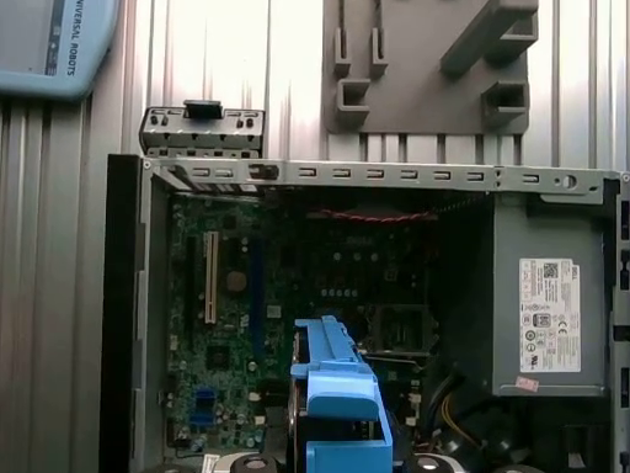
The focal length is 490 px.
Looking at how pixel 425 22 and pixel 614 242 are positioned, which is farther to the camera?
pixel 425 22

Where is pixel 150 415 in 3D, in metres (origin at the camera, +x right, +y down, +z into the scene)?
(-0.117, 0.127, 0.340)

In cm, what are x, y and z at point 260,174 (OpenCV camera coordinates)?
(-3.5, -4.0, 31.3)

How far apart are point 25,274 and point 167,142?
0.780 ft

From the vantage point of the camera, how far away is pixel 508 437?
1.560ft

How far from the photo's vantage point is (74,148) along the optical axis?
1.567 ft

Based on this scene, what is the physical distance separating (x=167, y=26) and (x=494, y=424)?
0.515 meters

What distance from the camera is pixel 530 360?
33.4 centimetres

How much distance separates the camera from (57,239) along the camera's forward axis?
0.473m

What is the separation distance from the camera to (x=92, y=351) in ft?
1.544

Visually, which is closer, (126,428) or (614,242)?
(126,428)

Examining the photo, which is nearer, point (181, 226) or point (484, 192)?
point (484, 192)

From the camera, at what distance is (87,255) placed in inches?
18.67

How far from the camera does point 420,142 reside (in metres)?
0.497

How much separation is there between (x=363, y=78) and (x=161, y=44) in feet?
0.679

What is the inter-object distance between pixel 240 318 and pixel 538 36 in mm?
421

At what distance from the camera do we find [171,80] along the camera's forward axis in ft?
1.600

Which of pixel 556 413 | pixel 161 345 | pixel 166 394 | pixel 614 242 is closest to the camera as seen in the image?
pixel 614 242

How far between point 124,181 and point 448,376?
0.342 meters

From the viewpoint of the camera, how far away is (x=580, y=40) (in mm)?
514

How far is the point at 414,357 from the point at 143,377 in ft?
0.821

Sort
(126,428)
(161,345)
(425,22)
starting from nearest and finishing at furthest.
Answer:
(126,428), (161,345), (425,22)

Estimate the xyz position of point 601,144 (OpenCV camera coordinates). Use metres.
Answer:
(0.298, -0.096, 0.511)
